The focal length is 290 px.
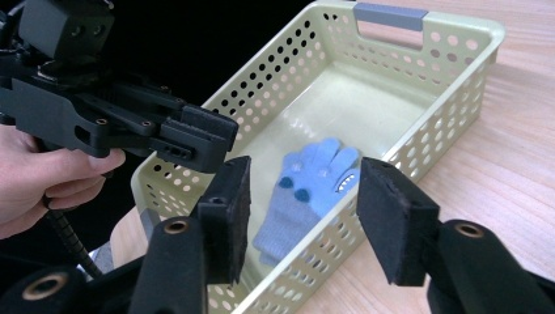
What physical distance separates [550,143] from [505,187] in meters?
0.05

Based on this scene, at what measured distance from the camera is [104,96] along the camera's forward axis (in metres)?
0.19

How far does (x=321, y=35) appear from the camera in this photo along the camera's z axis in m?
0.35

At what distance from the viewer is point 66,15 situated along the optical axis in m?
0.15

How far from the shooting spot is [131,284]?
0.06 m

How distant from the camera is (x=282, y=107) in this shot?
370mm

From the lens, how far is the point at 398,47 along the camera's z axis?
275 millimetres

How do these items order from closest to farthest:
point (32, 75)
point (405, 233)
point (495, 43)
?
1. point (405, 233)
2. point (32, 75)
3. point (495, 43)

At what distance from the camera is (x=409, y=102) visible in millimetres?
291

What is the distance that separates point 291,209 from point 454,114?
152 millimetres

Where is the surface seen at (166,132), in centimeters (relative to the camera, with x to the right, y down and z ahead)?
(-6.5, -1.4, 16.8)

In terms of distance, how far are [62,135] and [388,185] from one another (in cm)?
16.6

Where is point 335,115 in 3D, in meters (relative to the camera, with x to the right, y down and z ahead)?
(0.068, -0.048, 0.330)

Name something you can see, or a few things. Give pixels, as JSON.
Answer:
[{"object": "basket", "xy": [460, 98]}]

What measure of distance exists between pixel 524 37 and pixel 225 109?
30.9 cm

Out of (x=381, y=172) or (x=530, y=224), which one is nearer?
(x=381, y=172)

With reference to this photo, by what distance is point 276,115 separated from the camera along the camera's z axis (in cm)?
37.1

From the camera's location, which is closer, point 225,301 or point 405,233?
point 405,233
